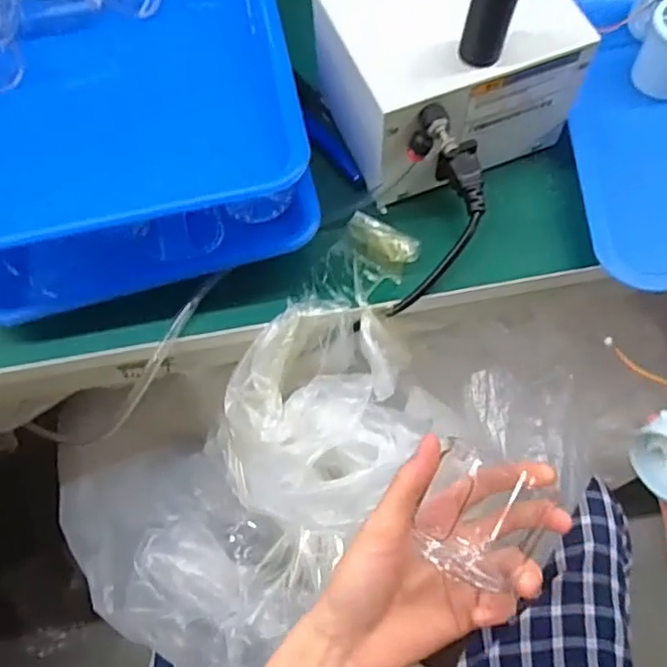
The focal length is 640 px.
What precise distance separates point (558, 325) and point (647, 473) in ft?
0.78

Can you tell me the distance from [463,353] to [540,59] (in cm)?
26.0

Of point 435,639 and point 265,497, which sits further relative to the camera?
point 265,497

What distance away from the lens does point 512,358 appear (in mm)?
603

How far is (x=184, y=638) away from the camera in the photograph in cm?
48.9

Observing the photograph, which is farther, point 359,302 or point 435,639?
point 359,302

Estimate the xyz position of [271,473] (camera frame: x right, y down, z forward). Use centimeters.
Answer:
(-4.6, 10.4, 46.8)

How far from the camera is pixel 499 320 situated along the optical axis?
2.077 ft

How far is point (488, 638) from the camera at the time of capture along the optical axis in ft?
1.91

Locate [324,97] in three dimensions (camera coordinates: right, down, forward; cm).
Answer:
(-0.7, -19.1, 53.6)

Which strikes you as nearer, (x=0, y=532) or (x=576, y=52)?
(x=576, y=52)

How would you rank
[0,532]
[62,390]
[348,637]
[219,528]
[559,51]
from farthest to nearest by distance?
[0,532]
[62,390]
[219,528]
[559,51]
[348,637]

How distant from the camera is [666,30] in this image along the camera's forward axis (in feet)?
1.64

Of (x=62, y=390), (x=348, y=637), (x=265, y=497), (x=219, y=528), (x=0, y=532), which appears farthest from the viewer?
(x=0, y=532)

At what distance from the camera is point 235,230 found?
47.0cm

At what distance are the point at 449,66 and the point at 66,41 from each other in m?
0.29

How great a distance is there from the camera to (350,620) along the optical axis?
0.30m

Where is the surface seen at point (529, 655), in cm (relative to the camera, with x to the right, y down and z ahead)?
(17.5, 28.7, 55.6)

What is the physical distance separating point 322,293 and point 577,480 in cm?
30.6

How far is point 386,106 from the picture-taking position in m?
0.42

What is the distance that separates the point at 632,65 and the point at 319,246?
1.019ft

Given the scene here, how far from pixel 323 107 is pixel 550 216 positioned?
0.20 m

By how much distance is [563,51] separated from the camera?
0.44m
